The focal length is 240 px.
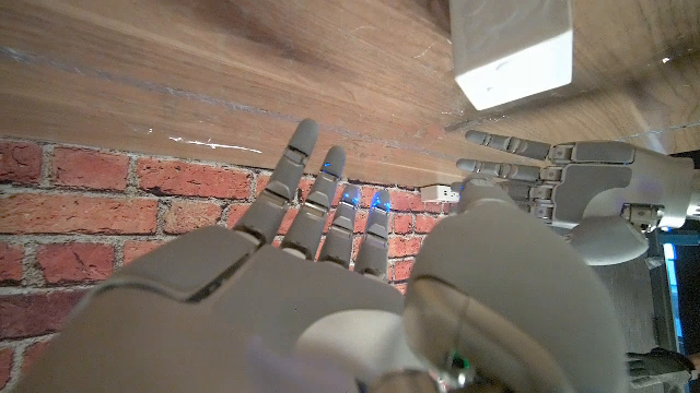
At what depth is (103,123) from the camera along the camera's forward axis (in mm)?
317

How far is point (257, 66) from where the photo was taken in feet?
0.699

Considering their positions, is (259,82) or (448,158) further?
(448,158)

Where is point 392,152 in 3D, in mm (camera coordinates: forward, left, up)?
(453, -70, 91)

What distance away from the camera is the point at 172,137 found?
365 mm

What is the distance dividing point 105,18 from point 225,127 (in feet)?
0.566

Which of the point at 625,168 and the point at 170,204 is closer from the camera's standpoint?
the point at 625,168

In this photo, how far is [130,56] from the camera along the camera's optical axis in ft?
0.651

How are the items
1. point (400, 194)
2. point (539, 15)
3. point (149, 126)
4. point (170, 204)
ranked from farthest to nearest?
point (400, 194), point (170, 204), point (149, 126), point (539, 15)

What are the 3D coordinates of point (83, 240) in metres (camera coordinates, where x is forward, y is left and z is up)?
(0.389, 0.433, -0.053)

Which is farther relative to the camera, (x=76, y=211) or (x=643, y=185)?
(x=76, y=211)

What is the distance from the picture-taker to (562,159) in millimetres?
268

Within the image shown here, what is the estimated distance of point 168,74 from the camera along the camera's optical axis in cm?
22.3

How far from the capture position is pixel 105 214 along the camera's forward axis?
404 mm

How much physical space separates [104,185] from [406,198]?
0.719m

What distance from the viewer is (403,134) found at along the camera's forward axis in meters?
0.374

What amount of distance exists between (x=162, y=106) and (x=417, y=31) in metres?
0.283

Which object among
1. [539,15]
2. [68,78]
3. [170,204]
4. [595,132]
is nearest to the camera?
[539,15]

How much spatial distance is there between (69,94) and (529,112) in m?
0.521

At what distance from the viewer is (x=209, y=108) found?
284 millimetres

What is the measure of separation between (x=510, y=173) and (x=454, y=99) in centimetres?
11.0

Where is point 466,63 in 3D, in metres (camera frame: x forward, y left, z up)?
(0.144, -0.066, 0.077)

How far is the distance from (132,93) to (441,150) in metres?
0.434
